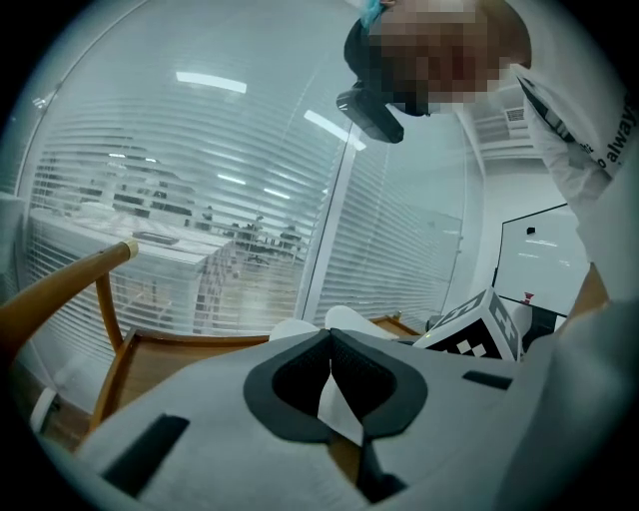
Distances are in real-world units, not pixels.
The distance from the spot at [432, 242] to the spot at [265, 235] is 768 mm.
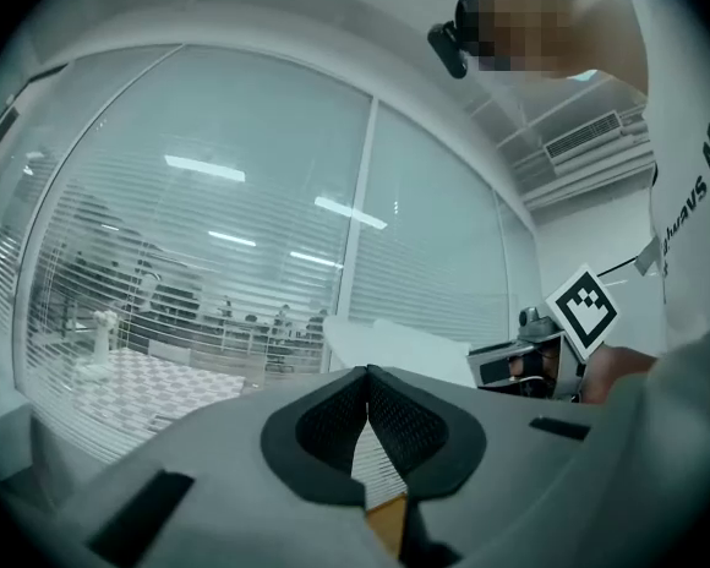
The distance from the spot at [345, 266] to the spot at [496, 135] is 2440 mm.
